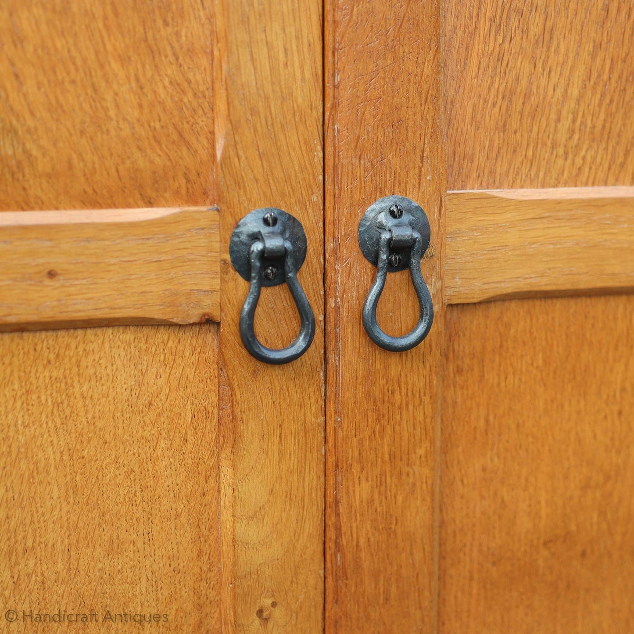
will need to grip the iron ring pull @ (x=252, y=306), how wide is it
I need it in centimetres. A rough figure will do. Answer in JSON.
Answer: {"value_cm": 3}
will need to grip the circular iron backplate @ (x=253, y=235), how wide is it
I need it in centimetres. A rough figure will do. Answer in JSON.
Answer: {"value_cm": 4}
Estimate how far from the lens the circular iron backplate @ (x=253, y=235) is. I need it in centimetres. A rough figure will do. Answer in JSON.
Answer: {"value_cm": 42}
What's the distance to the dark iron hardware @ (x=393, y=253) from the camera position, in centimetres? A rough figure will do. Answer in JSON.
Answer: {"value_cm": 43}
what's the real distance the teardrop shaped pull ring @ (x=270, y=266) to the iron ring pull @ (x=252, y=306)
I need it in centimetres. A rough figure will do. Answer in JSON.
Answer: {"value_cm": 2}
